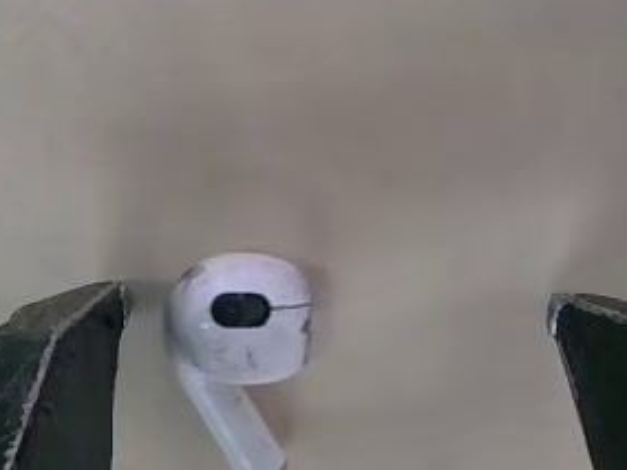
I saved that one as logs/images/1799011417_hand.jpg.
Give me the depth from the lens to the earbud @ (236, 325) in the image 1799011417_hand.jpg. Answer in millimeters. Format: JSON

{"answer_mm": 104}

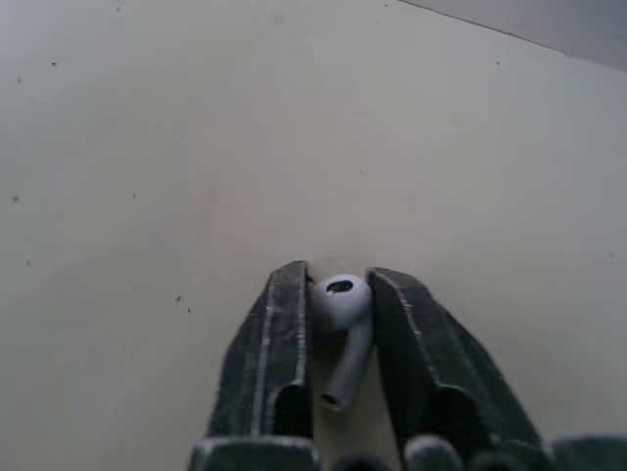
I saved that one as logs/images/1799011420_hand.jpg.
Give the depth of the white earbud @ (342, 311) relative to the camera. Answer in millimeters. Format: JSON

{"answer_mm": 90}

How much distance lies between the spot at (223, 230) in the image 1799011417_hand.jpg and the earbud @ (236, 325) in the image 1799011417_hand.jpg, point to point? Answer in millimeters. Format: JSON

{"answer_mm": 12}

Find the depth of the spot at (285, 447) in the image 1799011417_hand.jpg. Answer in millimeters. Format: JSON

{"answer_mm": 119}

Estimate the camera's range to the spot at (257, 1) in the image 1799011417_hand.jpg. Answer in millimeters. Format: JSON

{"answer_mm": 99}

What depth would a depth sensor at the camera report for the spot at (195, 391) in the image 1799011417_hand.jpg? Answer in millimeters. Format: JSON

{"answer_mm": 109}

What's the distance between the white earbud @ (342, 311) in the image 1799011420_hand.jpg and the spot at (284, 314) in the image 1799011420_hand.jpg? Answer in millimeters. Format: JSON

{"answer_mm": 22}

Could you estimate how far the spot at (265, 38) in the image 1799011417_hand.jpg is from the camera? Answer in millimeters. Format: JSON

{"answer_mm": 100}

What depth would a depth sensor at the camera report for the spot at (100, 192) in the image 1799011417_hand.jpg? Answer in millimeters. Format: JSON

{"answer_mm": 105}

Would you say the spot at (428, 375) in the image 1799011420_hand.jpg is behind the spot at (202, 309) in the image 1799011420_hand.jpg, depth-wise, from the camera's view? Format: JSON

{"answer": false}

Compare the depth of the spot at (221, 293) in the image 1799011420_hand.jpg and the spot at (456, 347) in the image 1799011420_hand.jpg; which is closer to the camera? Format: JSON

{"answer": "spot at (456, 347) in the image 1799011420_hand.jpg"}

